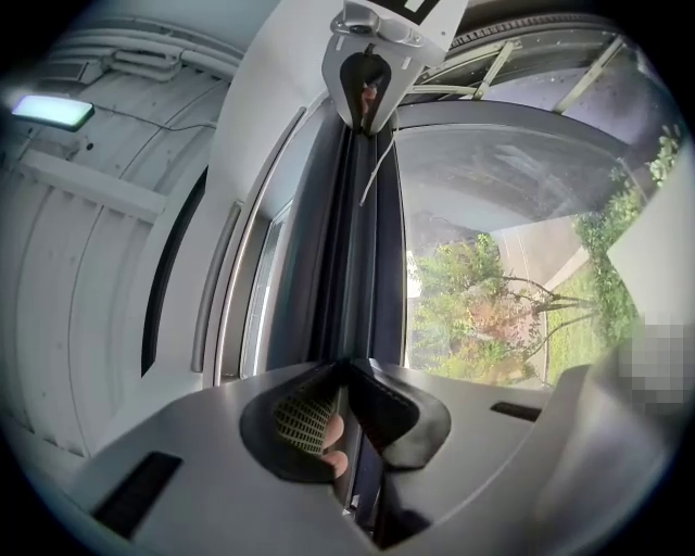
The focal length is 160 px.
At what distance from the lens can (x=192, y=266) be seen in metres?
0.51

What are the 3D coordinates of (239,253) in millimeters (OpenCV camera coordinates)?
(-126, -30, 176)

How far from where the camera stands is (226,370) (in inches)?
20.42

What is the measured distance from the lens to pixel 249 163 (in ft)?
1.49

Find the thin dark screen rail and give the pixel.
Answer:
(355,251)

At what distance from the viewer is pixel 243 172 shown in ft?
1.61

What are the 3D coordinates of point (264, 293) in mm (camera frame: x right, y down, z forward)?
(-319, 60, 614)

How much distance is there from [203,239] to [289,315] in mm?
726

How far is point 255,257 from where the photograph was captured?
684 millimetres

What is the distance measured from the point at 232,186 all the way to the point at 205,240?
0.833 ft

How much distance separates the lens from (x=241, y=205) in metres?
0.64

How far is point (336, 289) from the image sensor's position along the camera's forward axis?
11.8cm

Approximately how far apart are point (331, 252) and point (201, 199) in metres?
0.83

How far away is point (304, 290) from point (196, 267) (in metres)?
0.69

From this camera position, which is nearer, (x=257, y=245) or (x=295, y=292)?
(x=295, y=292)

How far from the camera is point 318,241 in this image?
122 mm
